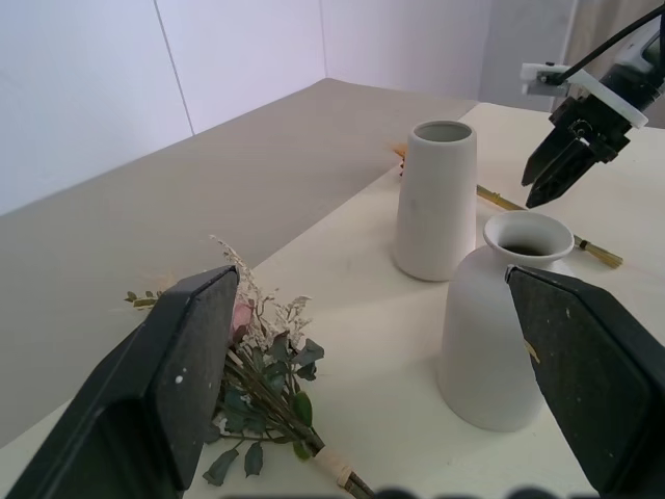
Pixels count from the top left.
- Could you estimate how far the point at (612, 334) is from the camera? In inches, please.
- Approximately 2.6 inches
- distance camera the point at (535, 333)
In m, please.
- Approximately 0.091 metres
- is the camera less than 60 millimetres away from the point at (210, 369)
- No
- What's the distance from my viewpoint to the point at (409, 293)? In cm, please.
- Approximately 38.9 centimetres
